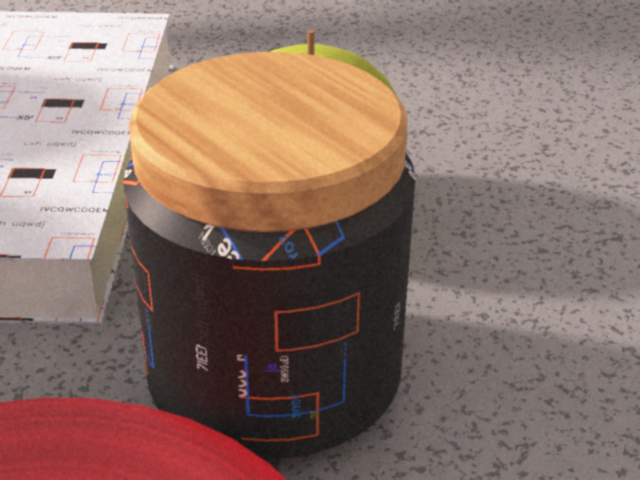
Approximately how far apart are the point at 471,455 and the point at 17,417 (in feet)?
0.438

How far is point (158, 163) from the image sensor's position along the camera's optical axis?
0.870 ft

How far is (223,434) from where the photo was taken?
0.303 m

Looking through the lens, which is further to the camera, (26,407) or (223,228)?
(26,407)

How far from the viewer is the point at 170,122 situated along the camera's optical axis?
0.279 meters

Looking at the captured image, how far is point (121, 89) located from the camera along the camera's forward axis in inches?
17.36

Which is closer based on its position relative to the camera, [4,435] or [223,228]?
[223,228]

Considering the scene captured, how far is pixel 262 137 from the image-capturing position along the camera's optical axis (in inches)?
10.75

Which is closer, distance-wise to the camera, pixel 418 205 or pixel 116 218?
pixel 116 218

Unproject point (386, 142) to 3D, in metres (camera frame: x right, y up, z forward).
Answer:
(0.017, 0.025, 0.272)

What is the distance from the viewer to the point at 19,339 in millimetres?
356

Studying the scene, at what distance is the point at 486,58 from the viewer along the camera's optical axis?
53.0 centimetres

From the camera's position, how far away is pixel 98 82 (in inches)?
17.55

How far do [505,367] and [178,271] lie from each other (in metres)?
0.126

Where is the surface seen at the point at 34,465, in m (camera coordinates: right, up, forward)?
(-0.080, -0.063, 0.296)

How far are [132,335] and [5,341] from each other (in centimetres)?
4.2

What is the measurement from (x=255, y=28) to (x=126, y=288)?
22.2cm
